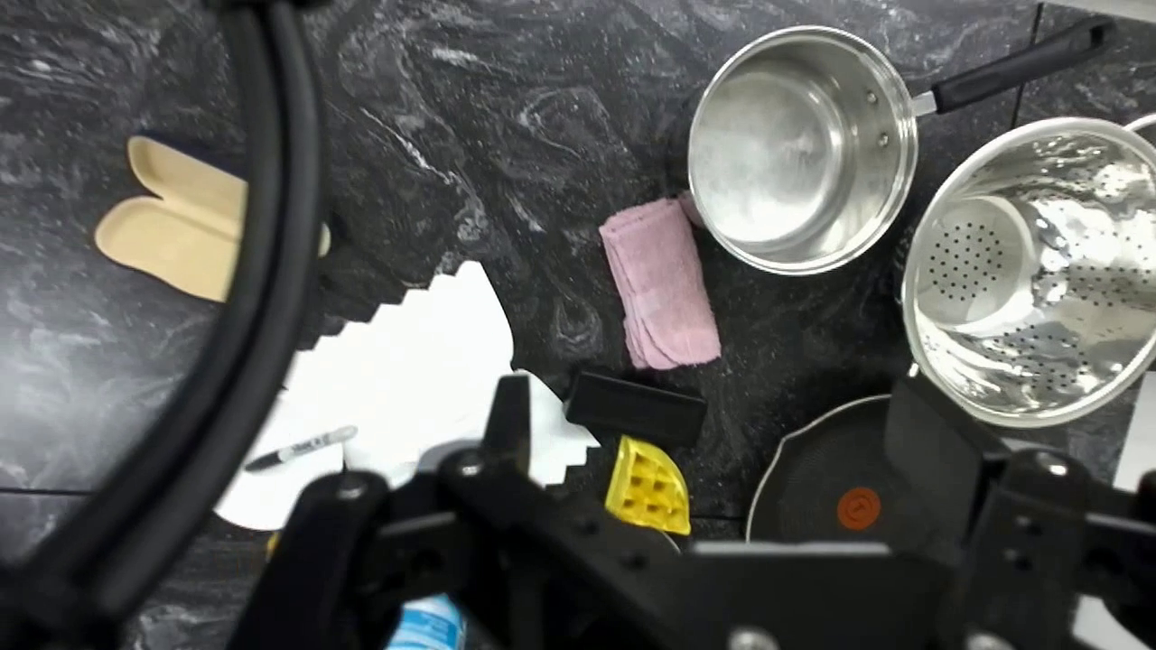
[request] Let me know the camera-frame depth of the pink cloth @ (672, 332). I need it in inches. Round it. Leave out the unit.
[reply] 23
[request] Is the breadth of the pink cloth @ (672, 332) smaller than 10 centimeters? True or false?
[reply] True.
